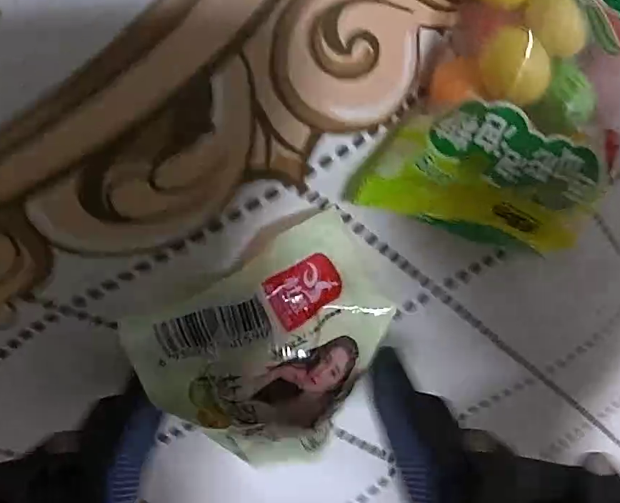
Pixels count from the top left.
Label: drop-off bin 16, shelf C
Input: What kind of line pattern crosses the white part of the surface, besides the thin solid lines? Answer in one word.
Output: Dotted
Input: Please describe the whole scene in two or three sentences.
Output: Two packages lie on a white surface decorated with brown scrollwork and crossing lines. One is a pale green packet near the gripper, and the other is a partly clear bag of colourful round items at the upper right. The dark gripper fingers show at the bottom, and the image is a little blurry.
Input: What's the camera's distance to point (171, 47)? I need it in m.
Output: about 0.061 metres
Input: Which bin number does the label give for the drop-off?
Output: Bin 16
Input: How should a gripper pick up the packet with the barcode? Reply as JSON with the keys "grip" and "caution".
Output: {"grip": "close gently on the sides of the packet", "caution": "avoid squeezing hard, as the soft wrapper could tear or its contents could be crushed"}
